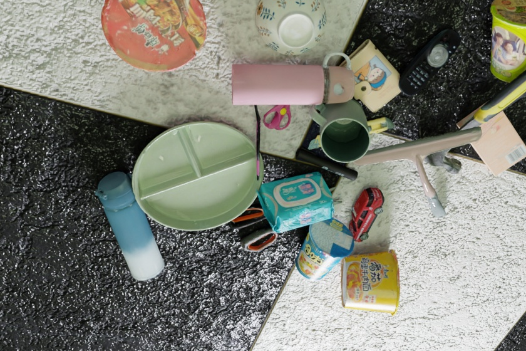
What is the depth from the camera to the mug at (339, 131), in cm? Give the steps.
Opposite edges: (334, 103), (351, 162)
Physical span across the view ≈ 10.4 cm
Span in the image = √((351 − 334)² + (162 − 103)²) = 61 px
Focal length ≈ 570 px
Depth = focal length × physical span ÷ span in the image = 570 × 10.4 ÷ 61 = 97.2 cm
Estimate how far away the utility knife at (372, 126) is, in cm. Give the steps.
Opposite edges: (308, 144), (392, 122)
Physical span across the view ≈ 16.0 cm
Span in the image = √((392 − 308)² + (144 − 122)²) = 87 px
Depth = focal length × physical span ÷ span in the image = 570 × 16.0 ÷ 87 = 104.8 cm
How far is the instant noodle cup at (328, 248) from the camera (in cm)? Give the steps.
Opposite edges: (296, 268), (346, 226)
Physical span across the view ≈ 13.3 cm
Span in the image = √((346 − 296)² + (268 − 226)²) = 65 px
Depth = focal length × physical span ÷ span in the image = 570 × 13.3 ÷ 65 = 116.6 cm
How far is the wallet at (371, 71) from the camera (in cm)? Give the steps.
Opposite edges: (349, 54), (389, 101)
Physical span across the view ≈ 10.8 cm
Span in the image = √((389 − 349)² + (101 − 54)²) = 62 px
Depth = focal length × physical span ÷ span in the image = 570 × 10.8 ÷ 62 = 99.3 cm
